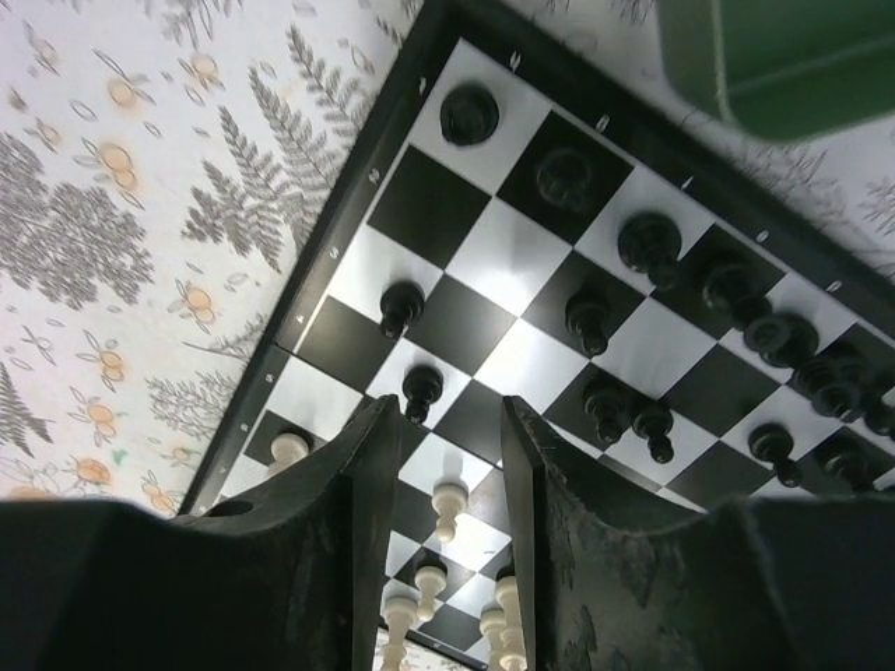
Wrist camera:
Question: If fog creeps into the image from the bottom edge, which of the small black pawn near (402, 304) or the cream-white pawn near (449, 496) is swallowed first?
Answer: the cream-white pawn

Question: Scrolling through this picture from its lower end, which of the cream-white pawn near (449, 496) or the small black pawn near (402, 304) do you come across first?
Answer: the cream-white pawn

